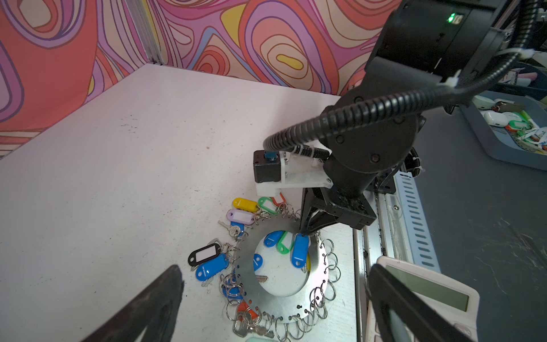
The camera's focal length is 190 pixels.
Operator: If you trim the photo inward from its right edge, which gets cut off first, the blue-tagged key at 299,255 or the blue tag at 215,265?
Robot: the blue-tagged key
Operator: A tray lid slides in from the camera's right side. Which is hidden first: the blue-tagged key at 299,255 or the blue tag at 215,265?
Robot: the blue-tagged key
